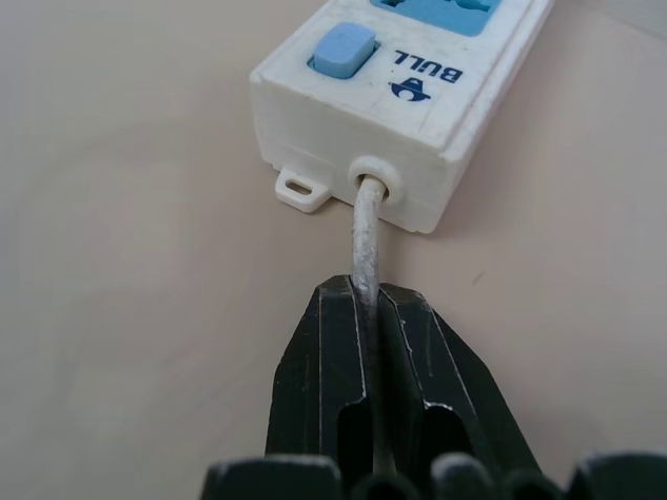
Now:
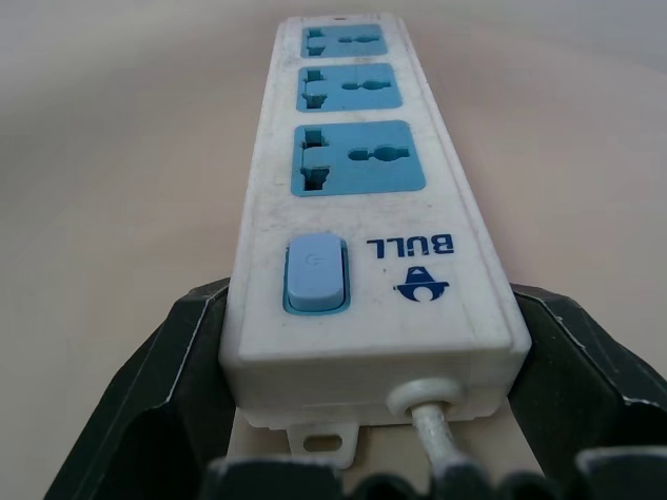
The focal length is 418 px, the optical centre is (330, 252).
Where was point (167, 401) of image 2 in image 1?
on the gripper
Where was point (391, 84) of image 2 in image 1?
out of view
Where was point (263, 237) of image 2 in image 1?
moved
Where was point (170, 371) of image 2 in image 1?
on the gripper
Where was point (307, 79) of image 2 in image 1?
out of view
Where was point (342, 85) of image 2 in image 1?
out of view
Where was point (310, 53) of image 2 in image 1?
out of view
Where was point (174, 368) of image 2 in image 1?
on the gripper
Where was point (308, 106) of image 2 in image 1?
out of view
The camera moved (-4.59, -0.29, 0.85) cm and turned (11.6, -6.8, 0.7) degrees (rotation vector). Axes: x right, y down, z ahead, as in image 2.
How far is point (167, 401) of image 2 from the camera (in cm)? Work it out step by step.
Same point in image 1: it moves with the camera, so can't triangulate
Estimated depth ≈ 5.8 cm
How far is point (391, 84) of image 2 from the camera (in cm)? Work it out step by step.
Same point in image 1: out of view, so can't triangulate
Estimated depth ≈ 14.1 cm
